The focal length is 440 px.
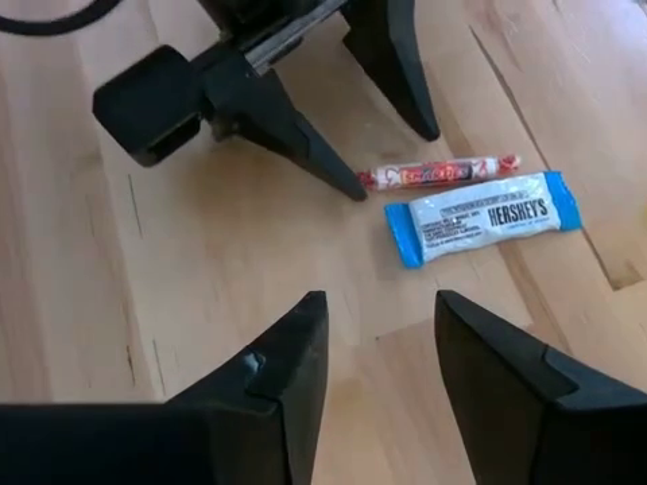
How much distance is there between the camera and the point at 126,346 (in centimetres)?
21.2

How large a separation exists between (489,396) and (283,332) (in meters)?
0.039

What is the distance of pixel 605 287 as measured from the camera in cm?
20.4

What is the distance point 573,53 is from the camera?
242 mm

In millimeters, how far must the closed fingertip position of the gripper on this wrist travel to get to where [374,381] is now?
102

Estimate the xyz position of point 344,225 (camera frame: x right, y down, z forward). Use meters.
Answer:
(0.011, -0.009, 0.222)

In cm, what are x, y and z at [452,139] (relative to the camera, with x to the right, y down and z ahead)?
(6.9, -5.5, 23.2)

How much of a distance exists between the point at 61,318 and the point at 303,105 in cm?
16.3

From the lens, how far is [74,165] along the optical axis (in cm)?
24.2

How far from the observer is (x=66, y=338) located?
215 millimetres

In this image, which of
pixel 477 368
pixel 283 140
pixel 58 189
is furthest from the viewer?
pixel 58 189

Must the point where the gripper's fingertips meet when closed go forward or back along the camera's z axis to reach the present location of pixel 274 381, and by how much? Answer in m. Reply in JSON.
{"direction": "back", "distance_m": 0.044}

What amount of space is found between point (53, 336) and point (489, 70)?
0.266 metres

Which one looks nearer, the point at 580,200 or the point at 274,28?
the point at 274,28

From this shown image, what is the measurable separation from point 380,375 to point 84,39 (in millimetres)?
254

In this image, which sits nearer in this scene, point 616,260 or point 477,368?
point 477,368

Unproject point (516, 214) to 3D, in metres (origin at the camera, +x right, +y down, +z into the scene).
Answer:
(0.093, -0.013, 0.206)

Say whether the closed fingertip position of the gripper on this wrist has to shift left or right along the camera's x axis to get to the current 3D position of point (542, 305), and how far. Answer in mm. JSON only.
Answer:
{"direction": "right", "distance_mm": 88}

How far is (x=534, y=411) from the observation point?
0.205 ft

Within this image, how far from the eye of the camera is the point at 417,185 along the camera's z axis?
0.728ft

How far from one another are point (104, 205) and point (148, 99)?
0.084 metres

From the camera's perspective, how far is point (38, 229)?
23.2 centimetres

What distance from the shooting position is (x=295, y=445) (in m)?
0.067

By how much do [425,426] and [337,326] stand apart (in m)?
0.059

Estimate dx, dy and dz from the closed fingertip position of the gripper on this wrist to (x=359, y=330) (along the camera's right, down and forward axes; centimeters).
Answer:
(0.0, 2.4, 9.8)

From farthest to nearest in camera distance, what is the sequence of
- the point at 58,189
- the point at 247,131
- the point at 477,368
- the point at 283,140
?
the point at 58,189
the point at 247,131
the point at 283,140
the point at 477,368

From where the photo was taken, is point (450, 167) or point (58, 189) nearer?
point (450, 167)
